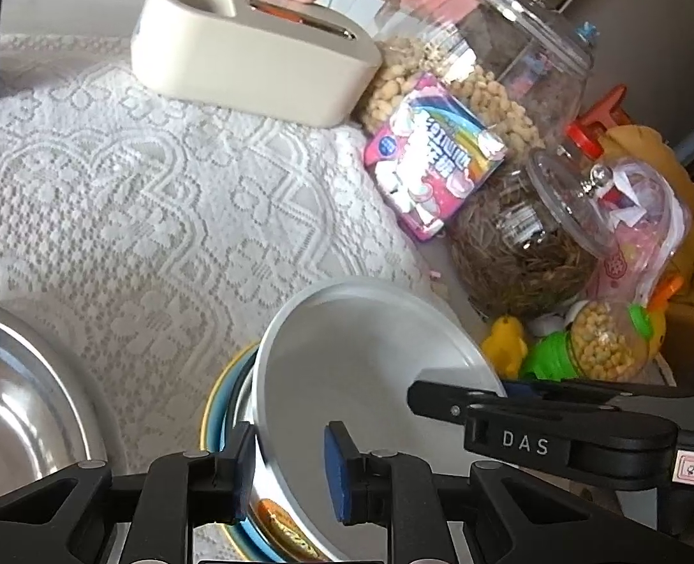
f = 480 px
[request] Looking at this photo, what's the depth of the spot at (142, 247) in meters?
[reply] 0.316
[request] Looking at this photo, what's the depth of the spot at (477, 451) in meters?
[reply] 0.190
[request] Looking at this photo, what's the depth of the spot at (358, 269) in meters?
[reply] 0.423
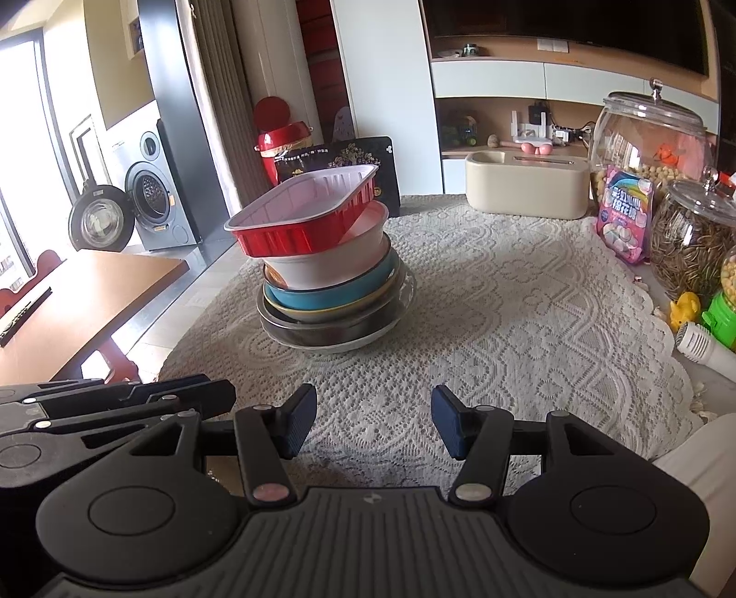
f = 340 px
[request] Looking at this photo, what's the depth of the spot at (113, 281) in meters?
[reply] 0.400
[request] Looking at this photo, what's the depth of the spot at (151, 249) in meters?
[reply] 2.050
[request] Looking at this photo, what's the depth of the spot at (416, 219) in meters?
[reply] 0.639
